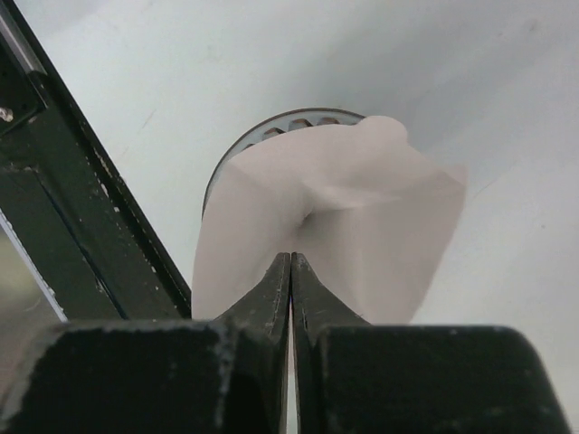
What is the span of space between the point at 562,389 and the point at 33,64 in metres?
0.65

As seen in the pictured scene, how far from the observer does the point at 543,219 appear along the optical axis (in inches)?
13.67

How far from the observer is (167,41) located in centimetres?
36.4

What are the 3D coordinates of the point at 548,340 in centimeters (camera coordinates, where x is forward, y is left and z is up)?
(35.7, -26.1, -12.4)

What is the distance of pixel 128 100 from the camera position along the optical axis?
373mm

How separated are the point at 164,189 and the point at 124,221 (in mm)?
58

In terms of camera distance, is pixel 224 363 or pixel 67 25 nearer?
pixel 224 363

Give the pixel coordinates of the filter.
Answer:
[353, 208]

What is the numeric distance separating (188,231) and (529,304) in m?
0.36

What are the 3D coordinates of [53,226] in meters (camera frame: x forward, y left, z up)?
(0.389, 0.266, -0.008)

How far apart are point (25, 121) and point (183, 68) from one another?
0.18 metres

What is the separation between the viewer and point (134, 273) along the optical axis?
387 millimetres

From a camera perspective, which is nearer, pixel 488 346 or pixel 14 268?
pixel 488 346

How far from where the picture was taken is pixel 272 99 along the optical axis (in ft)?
1.18

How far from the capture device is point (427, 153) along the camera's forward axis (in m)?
0.35

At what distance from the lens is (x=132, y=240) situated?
15.16 inches

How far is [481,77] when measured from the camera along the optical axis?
1.116ft
